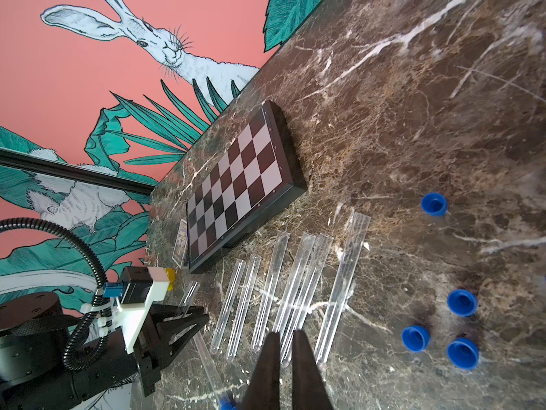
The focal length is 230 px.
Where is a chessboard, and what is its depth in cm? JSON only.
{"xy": [252, 184], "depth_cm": 32.6}
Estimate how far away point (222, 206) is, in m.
0.377
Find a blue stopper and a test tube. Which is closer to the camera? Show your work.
Blue stopper: pixel (461, 349), depth ≈ 15.4 cm
Test tube: pixel (239, 269), depth ≈ 36.3 cm
Depths: 15.4 < 36.3
Closer: blue stopper
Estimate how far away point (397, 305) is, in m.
0.195
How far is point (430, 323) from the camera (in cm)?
17.6
